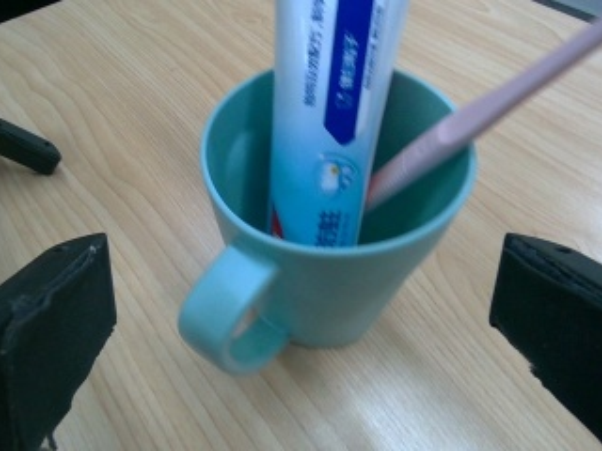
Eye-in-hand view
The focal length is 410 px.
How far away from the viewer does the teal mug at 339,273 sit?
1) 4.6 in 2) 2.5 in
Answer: 1) 4.6 in
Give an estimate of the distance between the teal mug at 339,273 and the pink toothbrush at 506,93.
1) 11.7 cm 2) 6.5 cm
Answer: 2) 6.5 cm
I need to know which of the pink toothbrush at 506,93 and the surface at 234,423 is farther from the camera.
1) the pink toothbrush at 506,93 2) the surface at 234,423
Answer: 2) the surface at 234,423
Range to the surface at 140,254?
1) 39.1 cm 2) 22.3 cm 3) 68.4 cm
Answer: 2) 22.3 cm
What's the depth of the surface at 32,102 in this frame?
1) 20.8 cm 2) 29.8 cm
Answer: 2) 29.8 cm
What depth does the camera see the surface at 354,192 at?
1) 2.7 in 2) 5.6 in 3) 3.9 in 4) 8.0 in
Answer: 2) 5.6 in
